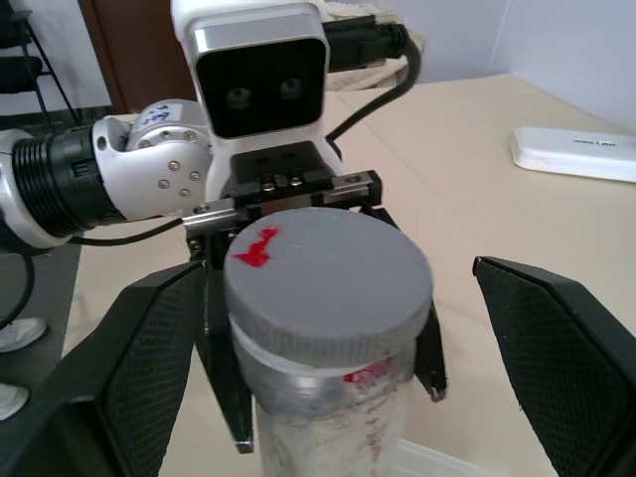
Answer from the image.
Operator: Measured from the camera, is the spot at pixel (x=597, y=362) farther than the spot at pixel (x=18, y=155)?
Robot: no
Operator: What's the camera depth reading for the spot at pixel (x=312, y=444)? Roughly is fine.
Robot: 4 inches
Operator: What's the depth to the spot at pixel (x=602, y=169)? Roughly is fine.
Robot: 20 inches
Operator: Does the camera see the spot at pixel (x=348, y=190) at a greater distance than the spot at pixel (x=538, y=173)?
Robot: no
Operator: What distance separates the spot at pixel (x=371, y=45) from the spot at pixel (x=597, y=362)? Roughly is fine.
Robot: 5 inches
